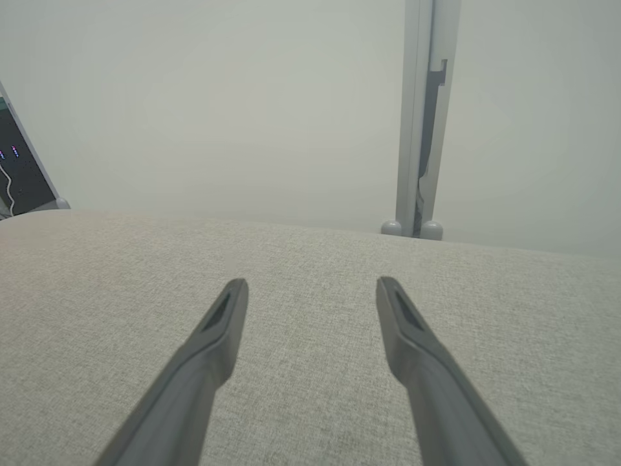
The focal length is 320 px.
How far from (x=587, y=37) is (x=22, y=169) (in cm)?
211.3

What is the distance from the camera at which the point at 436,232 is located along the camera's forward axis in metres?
0.605

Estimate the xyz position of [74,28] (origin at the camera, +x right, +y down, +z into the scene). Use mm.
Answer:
(-480, -415, 654)

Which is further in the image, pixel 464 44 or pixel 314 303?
pixel 464 44

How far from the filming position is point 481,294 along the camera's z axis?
23.2 cm

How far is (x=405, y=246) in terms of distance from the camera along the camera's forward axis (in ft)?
1.003

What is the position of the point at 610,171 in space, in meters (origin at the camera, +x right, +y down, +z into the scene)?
(0.438, -0.091, 0.463)

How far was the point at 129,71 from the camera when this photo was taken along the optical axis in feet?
2.169

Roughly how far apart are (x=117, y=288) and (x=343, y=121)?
0.440 meters

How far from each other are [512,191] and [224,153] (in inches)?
21.25

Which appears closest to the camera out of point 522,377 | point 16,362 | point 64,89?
point 522,377

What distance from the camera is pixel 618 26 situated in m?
0.392

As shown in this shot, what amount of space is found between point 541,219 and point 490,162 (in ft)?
0.434

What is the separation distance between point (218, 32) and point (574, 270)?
61.0cm

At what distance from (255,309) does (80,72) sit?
774mm

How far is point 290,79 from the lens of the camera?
22.08 inches

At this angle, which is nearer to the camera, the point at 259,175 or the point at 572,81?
the point at 572,81

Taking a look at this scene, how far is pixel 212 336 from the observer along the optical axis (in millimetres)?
78

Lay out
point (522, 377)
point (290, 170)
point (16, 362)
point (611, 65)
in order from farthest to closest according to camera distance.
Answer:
point (290, 170), point (611, 65), point (16, 362), point (522, 377)

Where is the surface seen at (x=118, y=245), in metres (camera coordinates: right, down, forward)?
(-0.213, 0.014, 0.348)

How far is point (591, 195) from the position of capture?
0.486 m

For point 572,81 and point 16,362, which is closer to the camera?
point 16,362

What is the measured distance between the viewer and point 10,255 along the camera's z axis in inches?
13.91
